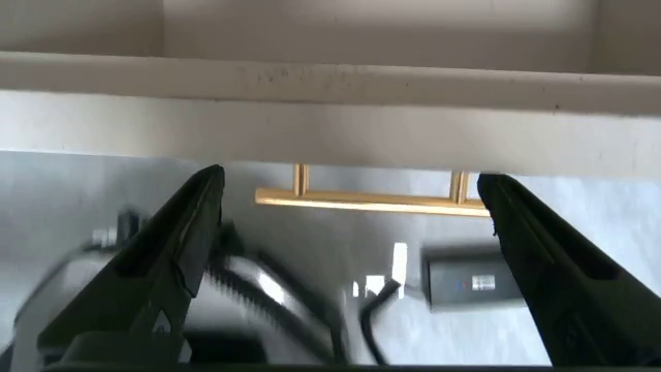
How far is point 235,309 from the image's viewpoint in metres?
0.415

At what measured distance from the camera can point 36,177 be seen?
66.6 centimetres

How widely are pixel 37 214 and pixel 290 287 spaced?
594 mm

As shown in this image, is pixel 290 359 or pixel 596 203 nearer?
pixel 290 359

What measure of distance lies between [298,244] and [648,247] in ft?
2.238

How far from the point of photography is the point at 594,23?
0.829 feet

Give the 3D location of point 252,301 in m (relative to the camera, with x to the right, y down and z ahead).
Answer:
(-0.093, 0.142, 0.412)

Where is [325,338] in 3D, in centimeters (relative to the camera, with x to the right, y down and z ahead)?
(-0.4, 20.2, 44.1)

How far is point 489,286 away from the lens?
0.633 m

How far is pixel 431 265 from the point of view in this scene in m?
0.636

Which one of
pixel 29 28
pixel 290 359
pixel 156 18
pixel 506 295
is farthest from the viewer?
pixel 506 295

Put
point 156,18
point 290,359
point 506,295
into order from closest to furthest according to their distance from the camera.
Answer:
point 156,18, point 290,359, point 506,295

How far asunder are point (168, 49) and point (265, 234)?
43.8 cm

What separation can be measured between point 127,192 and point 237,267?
0.373 m

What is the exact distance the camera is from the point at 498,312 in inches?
25.92

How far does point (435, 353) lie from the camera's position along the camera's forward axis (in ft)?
2.241

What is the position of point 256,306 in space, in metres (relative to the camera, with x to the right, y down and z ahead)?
(-0.088, 0.149, 0.411)

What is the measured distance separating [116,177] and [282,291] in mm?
446

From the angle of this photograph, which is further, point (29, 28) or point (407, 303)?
point (407, 303)

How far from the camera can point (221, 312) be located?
0.417m

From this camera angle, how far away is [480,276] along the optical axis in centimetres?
63.1

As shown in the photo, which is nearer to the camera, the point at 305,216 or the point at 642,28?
the point at 642,28

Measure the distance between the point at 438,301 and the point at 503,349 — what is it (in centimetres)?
18.2
